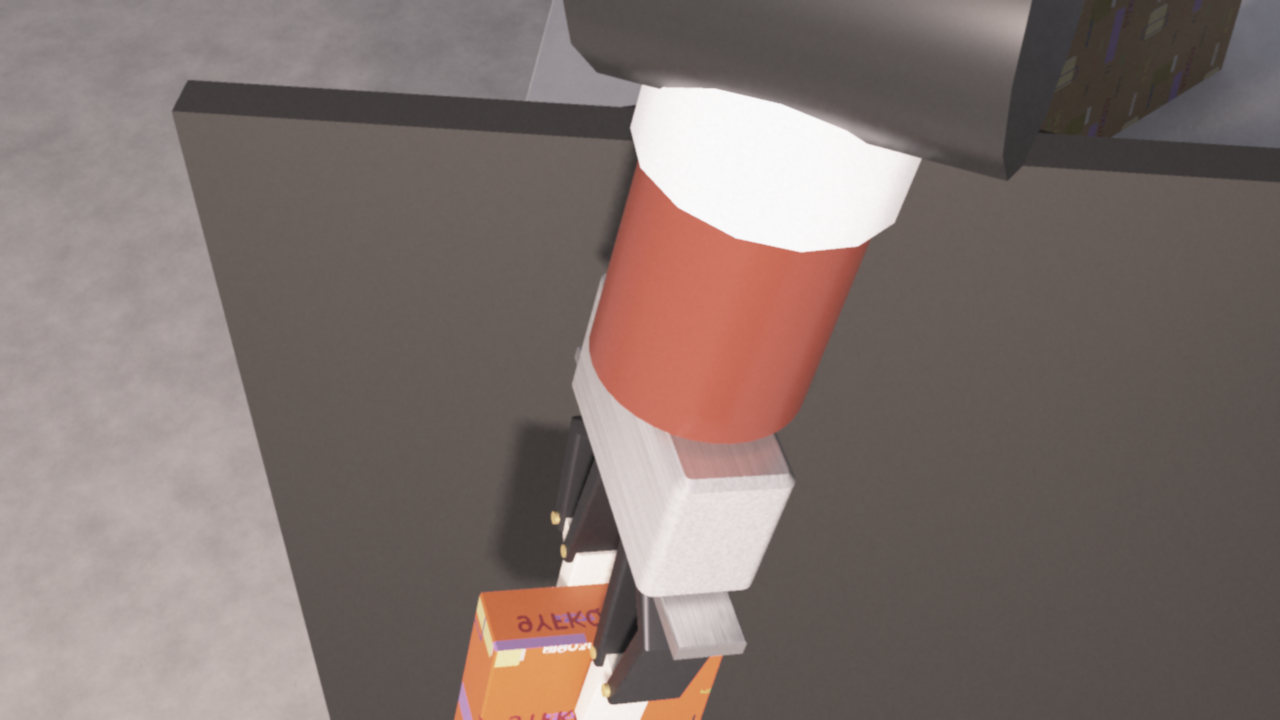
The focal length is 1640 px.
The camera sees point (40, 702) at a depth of 169 centimeters.
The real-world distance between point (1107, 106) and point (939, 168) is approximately 73 centimeters.
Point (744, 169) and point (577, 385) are 16 centimeters apart.
